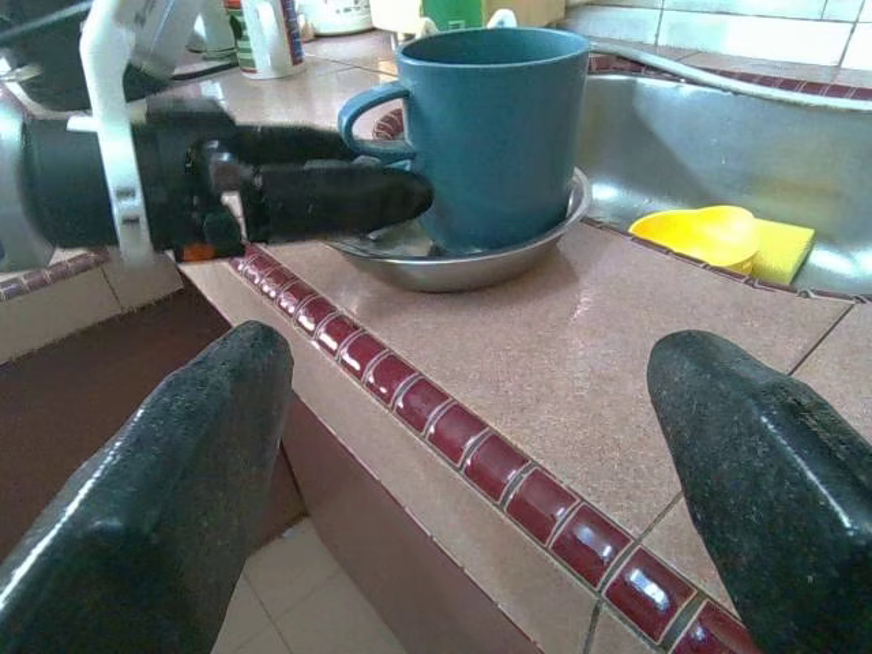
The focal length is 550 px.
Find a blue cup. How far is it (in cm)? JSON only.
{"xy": [492, 96], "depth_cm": 21.6}
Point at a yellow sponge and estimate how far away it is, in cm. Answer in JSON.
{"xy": [785, 244], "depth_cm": 50.9}
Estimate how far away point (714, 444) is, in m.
0.08
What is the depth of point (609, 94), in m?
0.60
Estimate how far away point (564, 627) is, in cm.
17.5
